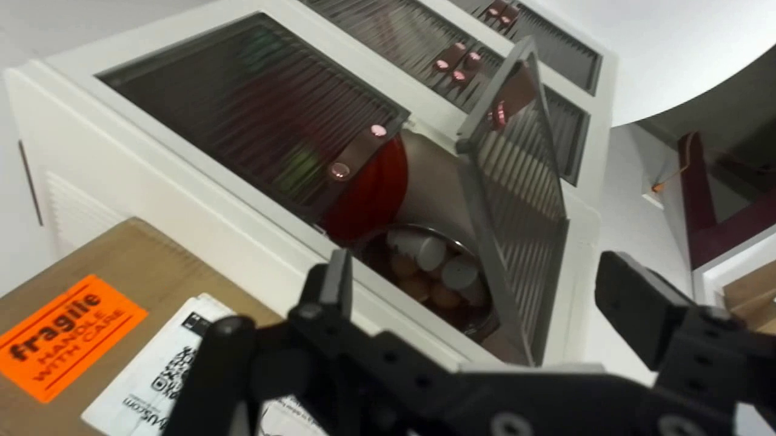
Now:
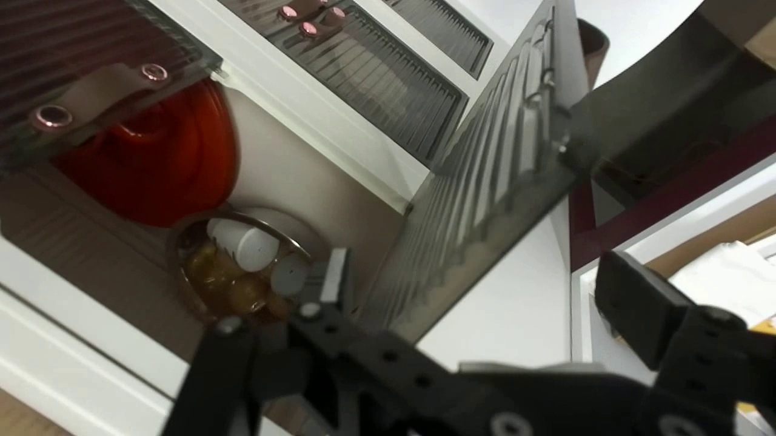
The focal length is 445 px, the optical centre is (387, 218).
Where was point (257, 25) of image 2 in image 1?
[423, 81]
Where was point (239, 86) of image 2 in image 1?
[422, 130]
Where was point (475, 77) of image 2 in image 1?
[592, 94]
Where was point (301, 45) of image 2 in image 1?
[455, 90]
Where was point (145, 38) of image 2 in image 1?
[362, 105]
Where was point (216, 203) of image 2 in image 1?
[390, 217]
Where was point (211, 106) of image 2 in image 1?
[395, 146]
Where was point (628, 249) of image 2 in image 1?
[754, 244]
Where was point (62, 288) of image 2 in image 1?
[374, 277]
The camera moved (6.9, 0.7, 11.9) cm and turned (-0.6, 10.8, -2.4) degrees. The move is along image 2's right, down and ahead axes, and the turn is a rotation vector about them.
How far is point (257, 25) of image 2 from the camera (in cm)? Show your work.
Match in image 1: (423, 81)
Lens distortion: small
Corrected for the turn = (423, 81) rotated by (0.6, -10.8, 2.4) degrees = (345, 76)
Disparity in x = 345 - 257 = 88 px
Pixels from centre = 345 - 387 = -42 px
Depth = (focal length × move right - pixels from centre × move ahead) / disparity = (445 × 6.9 - (-42) × 11.9) / 88 = (3070.5 - (-499.8)) / 88 = 3570.3 / 88 = 40.6 cm
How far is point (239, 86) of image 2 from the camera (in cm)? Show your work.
Match in image 1: (422, 130)
Lens distortion: small
Corrected for the turn = (422, 130) rotated by (0.6, -10.8, 2.4) degrees = (342, 125)
Disparity in x = 342 - 239 = 103 px
Pixels from centre = 342 - 387 = -45 px
Depth = (focal length × move right - pixels from centre × move ahead) / disparity = (445 × 6.9 - (-45) × 11.9) / 103 = (3070.5 - (-535.5)) / 103 = 3606 / 103 = 35.0 cm
